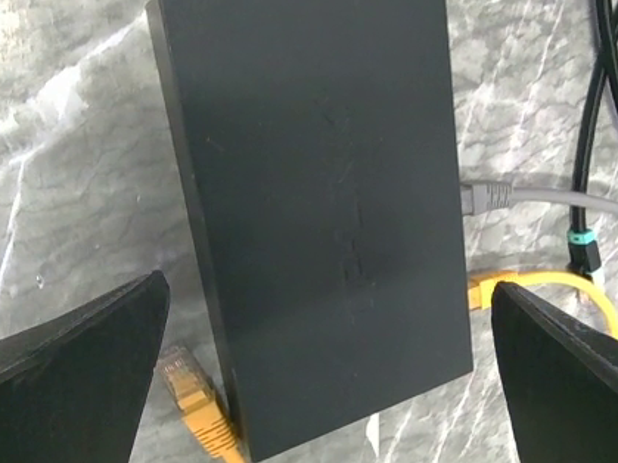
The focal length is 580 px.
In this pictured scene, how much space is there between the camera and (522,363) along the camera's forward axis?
0.119 m

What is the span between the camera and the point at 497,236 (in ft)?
0.871

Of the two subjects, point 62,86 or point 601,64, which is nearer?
point 62,86

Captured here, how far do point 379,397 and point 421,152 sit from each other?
0.095m

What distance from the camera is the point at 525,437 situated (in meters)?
0.117

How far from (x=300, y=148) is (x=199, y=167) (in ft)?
0.109

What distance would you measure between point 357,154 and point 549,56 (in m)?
0.123

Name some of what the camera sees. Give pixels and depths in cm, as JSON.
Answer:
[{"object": "loose yellow plug", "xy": [188, 384], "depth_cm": 21.0}, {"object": "switch", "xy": [316, 204], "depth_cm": 19.6}, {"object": "yellow lead", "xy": [549, 279], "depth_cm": 26.4}, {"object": "grey lead", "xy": [488, 196], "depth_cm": 24.0}]

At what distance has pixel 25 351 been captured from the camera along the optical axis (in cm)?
9.6

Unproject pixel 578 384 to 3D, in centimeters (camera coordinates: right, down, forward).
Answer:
(4.3, 2.4, 8.9)

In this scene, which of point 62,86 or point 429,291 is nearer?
point 62,86

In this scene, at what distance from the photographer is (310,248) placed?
0.650ft

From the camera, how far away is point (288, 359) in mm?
204

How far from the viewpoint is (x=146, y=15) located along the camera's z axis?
186 millimetres

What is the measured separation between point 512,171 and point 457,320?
7.8cm

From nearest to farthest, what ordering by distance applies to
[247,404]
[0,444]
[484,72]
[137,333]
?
[0,444] → [137,333] → [247,404] → [484,72]

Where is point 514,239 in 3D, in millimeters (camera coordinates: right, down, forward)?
(98, 4, 270)

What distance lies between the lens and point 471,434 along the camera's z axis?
0.284 metres
